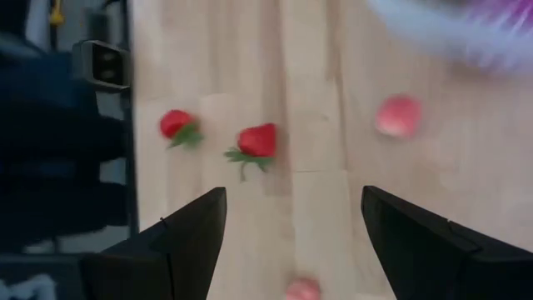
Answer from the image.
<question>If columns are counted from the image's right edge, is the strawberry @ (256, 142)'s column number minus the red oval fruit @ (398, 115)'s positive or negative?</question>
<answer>positive</answer>
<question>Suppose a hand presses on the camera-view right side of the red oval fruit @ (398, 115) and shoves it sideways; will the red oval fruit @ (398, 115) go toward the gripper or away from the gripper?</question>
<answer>toward the gripper</answer>
